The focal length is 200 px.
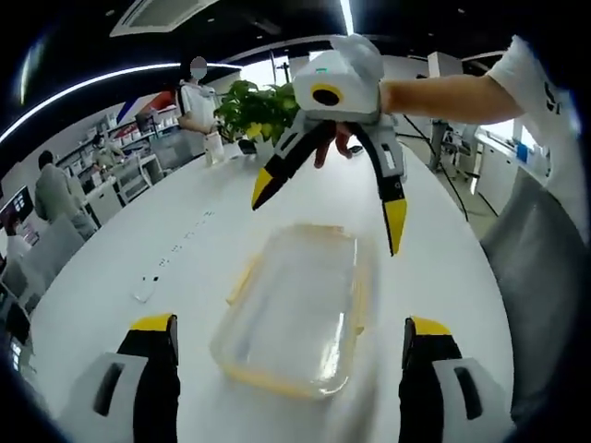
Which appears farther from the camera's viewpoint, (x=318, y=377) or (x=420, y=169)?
(x=420, y=169)

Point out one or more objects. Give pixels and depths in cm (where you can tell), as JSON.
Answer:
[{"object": "clear plastic container", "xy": [295, 309]}, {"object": "white table", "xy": [120, 249]}, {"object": "potted plant", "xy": [254, 101], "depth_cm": 48.8}, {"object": "standing person", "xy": [196, 101], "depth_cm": 108.3}]

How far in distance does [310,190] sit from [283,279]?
0.27 metres

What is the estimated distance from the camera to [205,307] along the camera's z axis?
0.24m

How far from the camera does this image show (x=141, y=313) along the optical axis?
0.735ft

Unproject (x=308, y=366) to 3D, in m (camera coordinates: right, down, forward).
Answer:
(0.017, 0.142, 0.165)

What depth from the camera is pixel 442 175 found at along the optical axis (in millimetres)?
2245

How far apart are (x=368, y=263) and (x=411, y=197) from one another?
0.25m

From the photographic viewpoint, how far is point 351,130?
0.18 metres

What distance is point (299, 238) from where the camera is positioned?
33.5 centimetres

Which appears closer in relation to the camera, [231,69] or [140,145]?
[140,145]

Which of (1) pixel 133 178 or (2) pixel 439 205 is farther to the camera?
(1) pixel 133 178

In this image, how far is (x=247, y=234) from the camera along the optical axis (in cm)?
36.0

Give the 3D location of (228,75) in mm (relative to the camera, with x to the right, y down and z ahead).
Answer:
(-2123, -5092, 4729)

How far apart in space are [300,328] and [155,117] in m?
4.88

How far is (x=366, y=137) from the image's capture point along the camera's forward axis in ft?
0.54

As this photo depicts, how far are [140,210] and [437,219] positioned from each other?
0.89 m

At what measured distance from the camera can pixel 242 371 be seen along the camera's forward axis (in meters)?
0.16
